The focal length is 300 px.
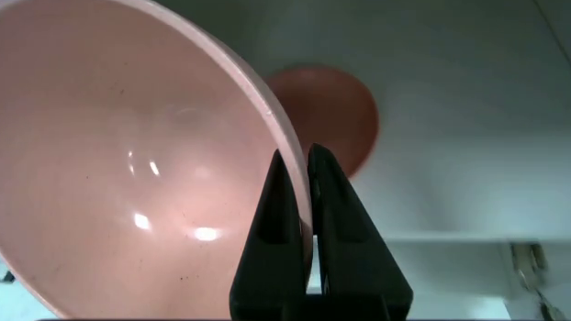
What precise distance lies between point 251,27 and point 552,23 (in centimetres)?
30.3

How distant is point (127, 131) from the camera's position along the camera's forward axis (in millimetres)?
149

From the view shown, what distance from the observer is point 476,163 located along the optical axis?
0.219 metres

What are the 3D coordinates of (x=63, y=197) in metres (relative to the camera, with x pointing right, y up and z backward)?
(-0.107, -0.018, -0.143)

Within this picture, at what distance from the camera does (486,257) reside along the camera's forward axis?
0.416 meters

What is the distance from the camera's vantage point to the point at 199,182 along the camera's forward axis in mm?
155

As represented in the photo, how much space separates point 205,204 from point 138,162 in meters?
0.041

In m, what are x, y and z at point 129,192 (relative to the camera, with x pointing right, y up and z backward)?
(-0.081, -0.017, -0.156)

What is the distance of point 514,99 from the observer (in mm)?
232

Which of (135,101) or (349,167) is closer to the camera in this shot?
(135,101)

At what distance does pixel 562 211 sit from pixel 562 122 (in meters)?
0.067

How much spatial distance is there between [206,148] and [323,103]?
0.540ft

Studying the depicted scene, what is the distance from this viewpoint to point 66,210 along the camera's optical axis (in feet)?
0.472

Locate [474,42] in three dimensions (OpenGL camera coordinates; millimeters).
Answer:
(168, 105, -267)

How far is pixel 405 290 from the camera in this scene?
6.5 cm

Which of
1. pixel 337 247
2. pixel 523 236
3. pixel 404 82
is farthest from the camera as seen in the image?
pixel 404 82

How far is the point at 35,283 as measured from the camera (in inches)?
5.17

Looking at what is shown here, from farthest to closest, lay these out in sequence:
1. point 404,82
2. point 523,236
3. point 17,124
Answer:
point 404,82 > point 523,236 > point 17,124

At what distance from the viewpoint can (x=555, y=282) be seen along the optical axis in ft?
0.964

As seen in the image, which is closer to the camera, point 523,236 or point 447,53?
point 523,236

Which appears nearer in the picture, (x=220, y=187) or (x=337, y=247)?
(x=337, y=247)

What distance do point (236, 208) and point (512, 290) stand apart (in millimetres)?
419

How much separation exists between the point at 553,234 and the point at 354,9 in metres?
0.275
